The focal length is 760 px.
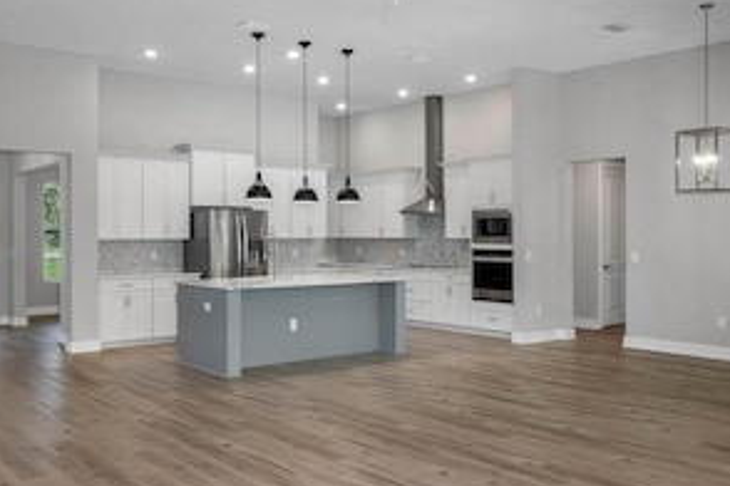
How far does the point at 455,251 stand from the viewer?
11.1m

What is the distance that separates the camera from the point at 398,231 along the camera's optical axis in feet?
37.3

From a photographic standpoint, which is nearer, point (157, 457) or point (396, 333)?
point (157, 457)

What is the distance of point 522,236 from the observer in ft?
31.0

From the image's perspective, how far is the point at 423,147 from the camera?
1118cm

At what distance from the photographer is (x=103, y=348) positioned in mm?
8631

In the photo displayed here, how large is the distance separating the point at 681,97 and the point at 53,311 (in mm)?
9617

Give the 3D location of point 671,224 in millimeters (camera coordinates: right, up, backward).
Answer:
(3469, 218, -8816)

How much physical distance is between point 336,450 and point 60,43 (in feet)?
18.1

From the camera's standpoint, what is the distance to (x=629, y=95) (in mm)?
9096

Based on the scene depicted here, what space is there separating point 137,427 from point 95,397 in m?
1.12

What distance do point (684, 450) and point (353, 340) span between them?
4.18 metres

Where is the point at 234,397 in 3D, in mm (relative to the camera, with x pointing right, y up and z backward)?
(-1072, -1261, -6179)

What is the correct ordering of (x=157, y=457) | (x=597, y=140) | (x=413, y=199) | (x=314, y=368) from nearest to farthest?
(x=157, y=457)
(x=314, y=368)
(x=597, y=140)
(x=413, y=199)

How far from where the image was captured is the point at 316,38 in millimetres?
7780

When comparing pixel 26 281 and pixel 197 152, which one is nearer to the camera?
pixel 197 152

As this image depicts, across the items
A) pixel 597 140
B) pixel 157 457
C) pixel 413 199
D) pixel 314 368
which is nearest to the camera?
pixel 157 457

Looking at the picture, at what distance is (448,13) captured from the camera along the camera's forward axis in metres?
7.01

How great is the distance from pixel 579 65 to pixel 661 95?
1080 mm

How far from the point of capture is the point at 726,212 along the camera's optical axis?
8.36 m

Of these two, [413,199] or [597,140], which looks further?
[413,199]

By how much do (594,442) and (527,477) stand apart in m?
0.94

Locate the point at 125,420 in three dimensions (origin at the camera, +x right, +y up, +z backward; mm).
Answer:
(-1721, -1266, -5388)
